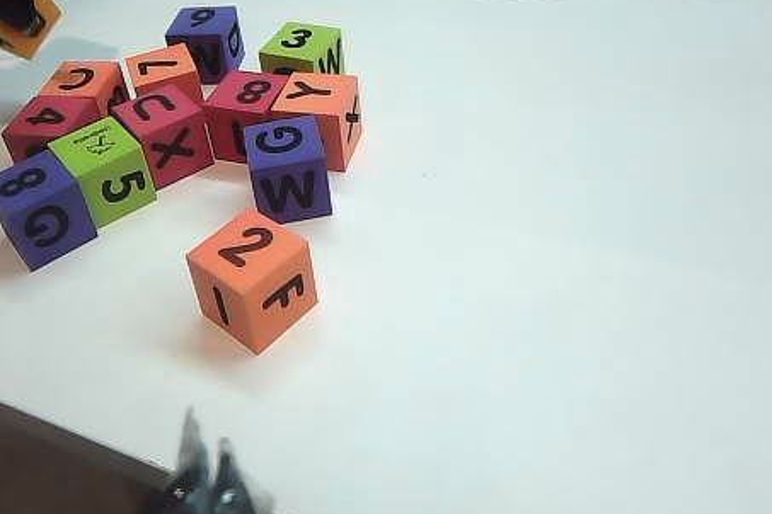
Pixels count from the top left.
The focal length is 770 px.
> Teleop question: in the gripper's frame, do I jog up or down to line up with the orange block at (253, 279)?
down
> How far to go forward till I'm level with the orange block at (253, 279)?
25.9 centimetres
